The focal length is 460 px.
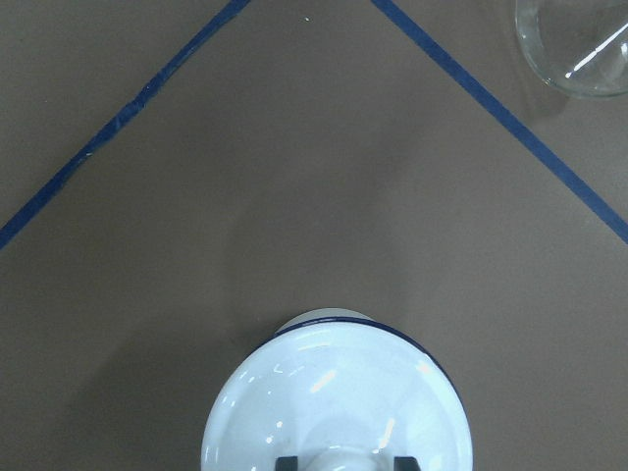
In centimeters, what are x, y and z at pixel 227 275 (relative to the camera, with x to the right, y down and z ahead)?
(-5.6, 2.4, 29.2)

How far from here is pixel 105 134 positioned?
0.297 m

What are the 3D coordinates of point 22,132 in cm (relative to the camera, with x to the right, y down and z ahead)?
(-19.1, -6.9, 29.7)

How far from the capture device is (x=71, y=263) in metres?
0.292

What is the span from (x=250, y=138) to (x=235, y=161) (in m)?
0.018

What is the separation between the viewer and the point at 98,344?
0.950 ft

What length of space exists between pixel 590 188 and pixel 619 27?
4.29 inches

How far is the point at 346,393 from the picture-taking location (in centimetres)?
18.3

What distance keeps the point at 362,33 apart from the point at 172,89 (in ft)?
0.427

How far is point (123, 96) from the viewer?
298 mm

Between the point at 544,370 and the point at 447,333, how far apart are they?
6.5cm

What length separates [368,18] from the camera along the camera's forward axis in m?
0.301

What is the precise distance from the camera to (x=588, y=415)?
28.7cm

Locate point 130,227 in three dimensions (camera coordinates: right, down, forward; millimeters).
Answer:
(-119, -7, 294)

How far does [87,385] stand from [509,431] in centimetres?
26.8

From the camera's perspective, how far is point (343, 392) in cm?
18.3

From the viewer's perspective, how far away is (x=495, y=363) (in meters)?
0.289

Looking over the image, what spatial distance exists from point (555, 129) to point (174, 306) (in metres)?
0.271
